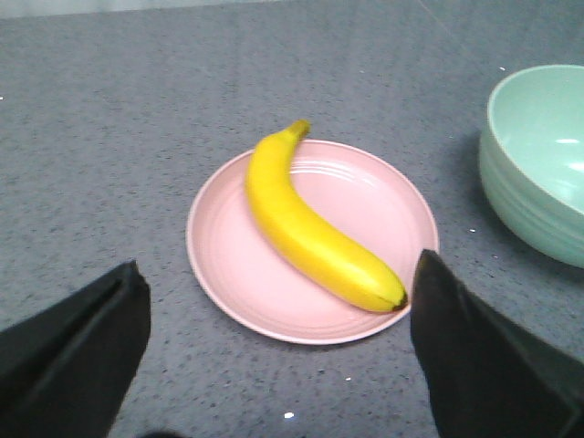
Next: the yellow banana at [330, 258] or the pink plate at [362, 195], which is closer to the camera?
the yellow banana

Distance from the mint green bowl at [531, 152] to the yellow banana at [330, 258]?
~24.6 centimeters

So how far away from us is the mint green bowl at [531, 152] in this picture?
~43.2 centimeters

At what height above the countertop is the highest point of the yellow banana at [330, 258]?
~4.5 centimeters

